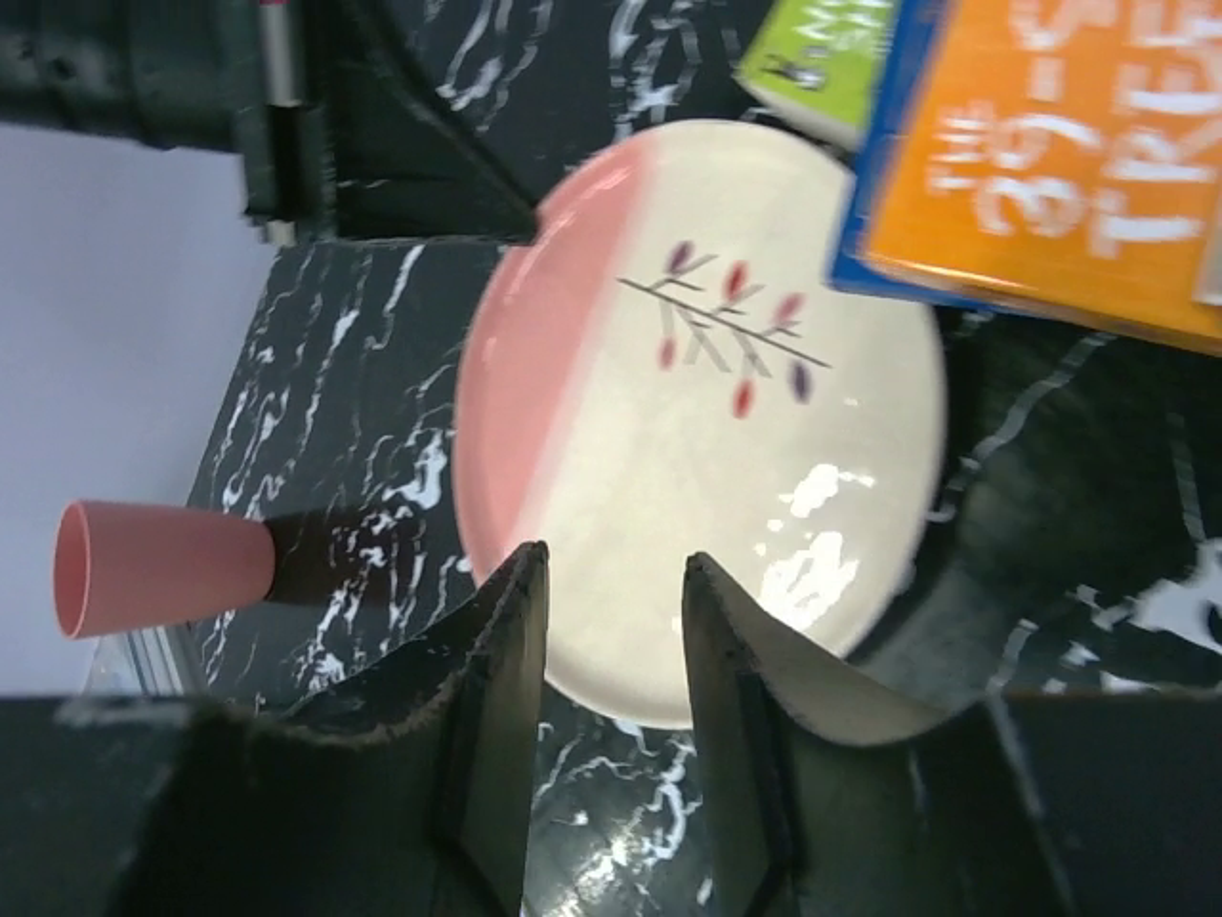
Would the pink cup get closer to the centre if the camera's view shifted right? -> no
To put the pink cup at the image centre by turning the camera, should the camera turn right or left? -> left
